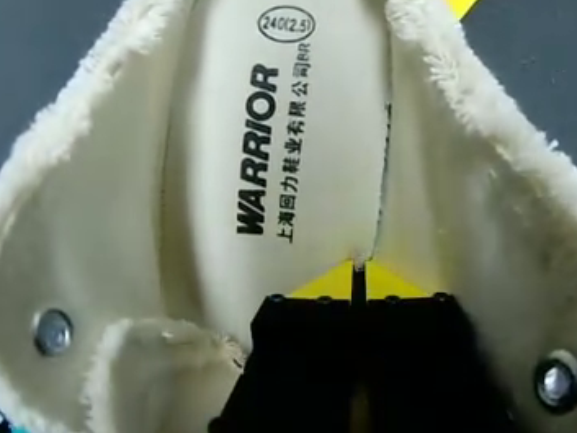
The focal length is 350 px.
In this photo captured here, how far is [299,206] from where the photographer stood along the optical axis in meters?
0.099

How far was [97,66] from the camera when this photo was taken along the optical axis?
0.060 m

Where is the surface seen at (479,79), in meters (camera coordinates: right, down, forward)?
(0.035, -0.025, 0.053)

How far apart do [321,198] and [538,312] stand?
0.213 ft

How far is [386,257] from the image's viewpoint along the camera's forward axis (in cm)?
10.3

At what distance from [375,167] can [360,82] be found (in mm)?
24

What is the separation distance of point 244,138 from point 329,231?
37 millimetres

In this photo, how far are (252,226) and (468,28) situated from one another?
0.100 m

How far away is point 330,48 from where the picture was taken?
86 mm

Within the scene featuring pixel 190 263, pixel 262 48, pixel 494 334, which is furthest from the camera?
pixel 190 263

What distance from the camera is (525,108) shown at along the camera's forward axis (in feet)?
0.320

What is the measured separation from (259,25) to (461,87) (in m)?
0.061

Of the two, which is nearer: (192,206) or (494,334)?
(494,334)

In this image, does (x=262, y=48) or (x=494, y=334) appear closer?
(x=494, y=334)

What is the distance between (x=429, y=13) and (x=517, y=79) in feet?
0.218

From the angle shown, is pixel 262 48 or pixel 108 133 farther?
pixel 262 48

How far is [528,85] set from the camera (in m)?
0.095

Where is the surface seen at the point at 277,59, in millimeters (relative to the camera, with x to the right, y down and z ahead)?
(-4, -43, 90)

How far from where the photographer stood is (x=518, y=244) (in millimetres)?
53

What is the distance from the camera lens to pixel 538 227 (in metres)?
0.046

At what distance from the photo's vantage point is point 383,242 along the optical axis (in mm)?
103

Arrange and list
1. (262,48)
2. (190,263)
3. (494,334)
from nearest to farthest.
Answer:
(494,334) < (262,48) < (190,263)

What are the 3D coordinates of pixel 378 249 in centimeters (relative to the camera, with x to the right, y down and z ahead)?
(2.7, 1.1, 10.5)
